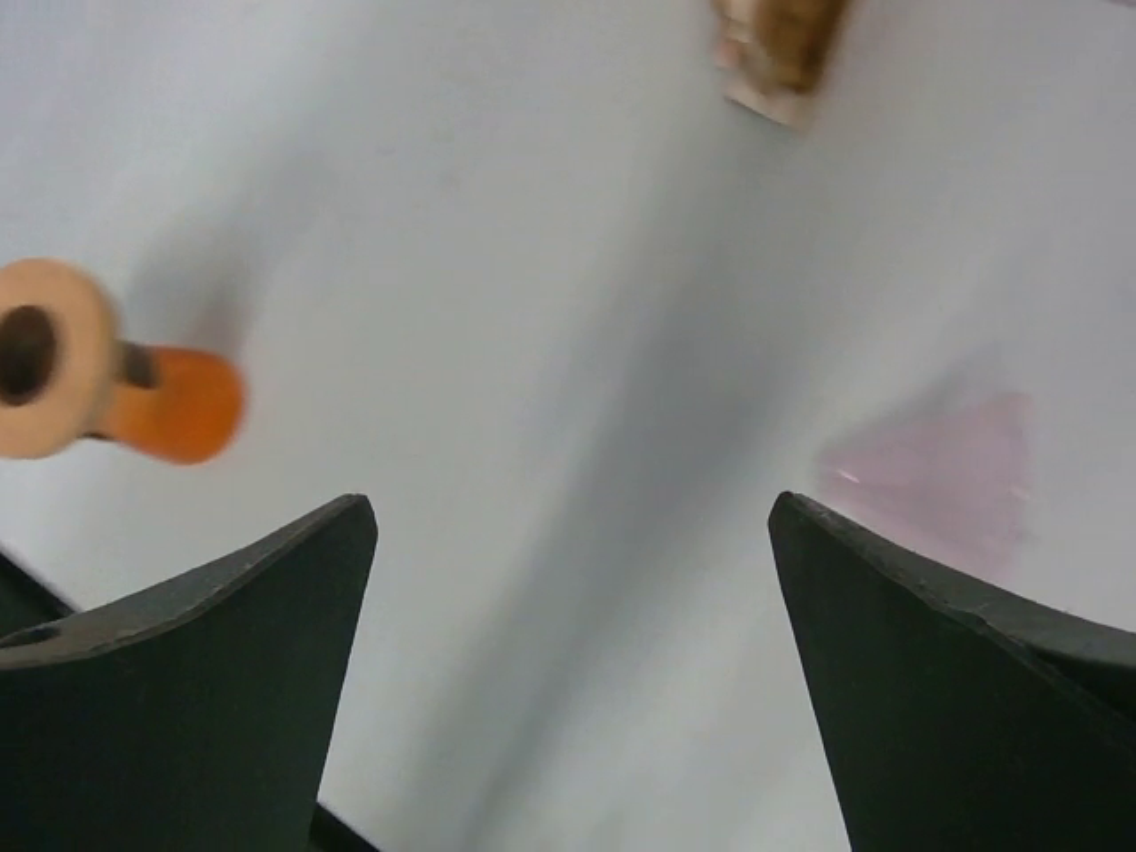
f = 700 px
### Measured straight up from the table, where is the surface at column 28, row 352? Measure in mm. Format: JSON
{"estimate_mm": 130}

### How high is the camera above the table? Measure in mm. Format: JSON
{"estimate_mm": 450}

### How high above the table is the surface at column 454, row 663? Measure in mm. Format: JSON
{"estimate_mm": 0}

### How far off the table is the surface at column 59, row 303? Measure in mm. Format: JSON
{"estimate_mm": 142}

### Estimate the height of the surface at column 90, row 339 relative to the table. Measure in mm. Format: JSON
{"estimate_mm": 142}

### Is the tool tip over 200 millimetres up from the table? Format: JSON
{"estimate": true}

